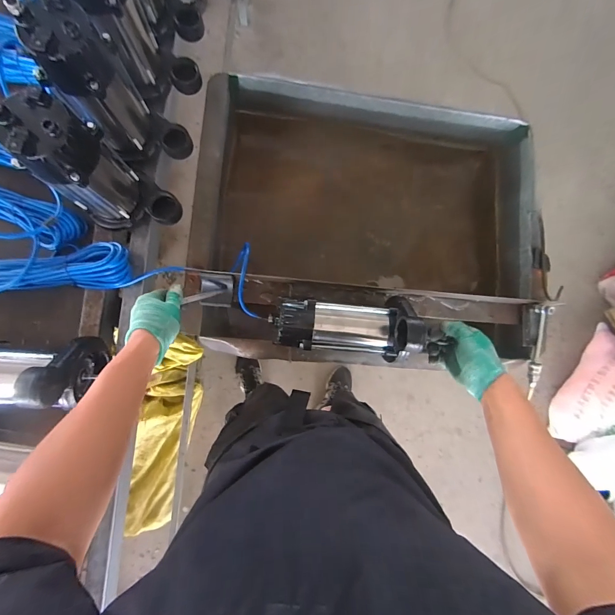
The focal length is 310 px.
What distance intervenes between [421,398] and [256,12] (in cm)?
189.6

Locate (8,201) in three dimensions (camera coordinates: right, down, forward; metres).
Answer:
(-0.503, -0.178, 0.522)

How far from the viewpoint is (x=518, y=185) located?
28.87 inches

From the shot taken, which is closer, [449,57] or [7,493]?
[7,493]

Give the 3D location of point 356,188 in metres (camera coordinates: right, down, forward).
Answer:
(0.129, -0.310, 0.811)

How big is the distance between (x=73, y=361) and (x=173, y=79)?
1.737 feet

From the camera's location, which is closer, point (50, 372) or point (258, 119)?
point (50, 372)

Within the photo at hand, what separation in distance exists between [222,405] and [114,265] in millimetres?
920

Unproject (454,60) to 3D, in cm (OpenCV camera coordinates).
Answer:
(71.1, -118.9, 149.6)

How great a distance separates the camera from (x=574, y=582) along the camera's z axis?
1.013 ft

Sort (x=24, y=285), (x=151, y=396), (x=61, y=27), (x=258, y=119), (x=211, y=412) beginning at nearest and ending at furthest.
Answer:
(x=61, y=27), (x=24, y=285), (x=258, y=119), (x=151, y=396), (x=211, y=412)

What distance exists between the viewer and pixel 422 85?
1574mm

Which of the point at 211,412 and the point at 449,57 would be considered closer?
the point at 211,412

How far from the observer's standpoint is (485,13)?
167.6cm

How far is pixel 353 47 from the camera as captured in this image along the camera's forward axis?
63.25 inches

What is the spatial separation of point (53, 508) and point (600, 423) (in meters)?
1.809

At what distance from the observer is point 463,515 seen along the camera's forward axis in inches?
53.75

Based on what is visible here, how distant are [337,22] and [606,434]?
91.14 inches

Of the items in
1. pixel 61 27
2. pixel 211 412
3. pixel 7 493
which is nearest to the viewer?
pixel 7 493

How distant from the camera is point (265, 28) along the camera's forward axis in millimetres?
1431

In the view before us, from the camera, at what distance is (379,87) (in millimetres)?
1605

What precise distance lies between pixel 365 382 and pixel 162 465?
889mm

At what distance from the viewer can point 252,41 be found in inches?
56.46
